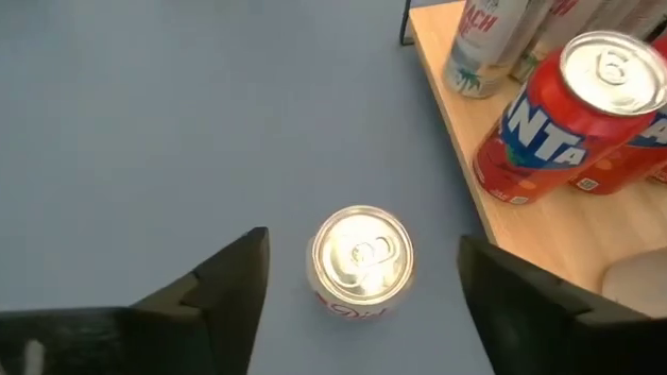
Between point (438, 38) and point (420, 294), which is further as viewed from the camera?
point (438, 38)

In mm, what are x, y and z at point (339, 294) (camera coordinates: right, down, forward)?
(3, 56, 180)

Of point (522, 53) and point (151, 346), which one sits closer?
point (151, 346)

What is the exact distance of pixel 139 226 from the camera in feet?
1.045

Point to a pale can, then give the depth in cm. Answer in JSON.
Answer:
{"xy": [492, 40], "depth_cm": 27.2}

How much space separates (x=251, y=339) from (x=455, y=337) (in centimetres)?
22.8

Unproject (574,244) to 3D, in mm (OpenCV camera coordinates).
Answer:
(184, 44, 259)

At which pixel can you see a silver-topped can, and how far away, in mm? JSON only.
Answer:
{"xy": [362, 261], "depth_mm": 187}

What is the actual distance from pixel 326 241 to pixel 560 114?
0.146 meters

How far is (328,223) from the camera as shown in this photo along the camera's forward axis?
7.71 inches

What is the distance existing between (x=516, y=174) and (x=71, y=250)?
37.9 centimetres

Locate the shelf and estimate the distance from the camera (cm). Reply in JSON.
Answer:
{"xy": [545, 237], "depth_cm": 26.3}

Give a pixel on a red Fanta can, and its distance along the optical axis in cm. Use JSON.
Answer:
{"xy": [567, 115], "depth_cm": 18.4}

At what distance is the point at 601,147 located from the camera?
0.622 feet

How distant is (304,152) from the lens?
0.349 meters

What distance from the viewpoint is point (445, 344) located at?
0.868 feet

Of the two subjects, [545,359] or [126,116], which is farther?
[126,116]

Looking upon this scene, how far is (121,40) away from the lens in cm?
41.4

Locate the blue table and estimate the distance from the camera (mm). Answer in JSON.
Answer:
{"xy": [184, 124], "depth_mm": 366}

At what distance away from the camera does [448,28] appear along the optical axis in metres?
0.351

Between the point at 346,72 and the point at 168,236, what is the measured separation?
25.2 cm

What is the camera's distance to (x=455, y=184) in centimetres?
32.8
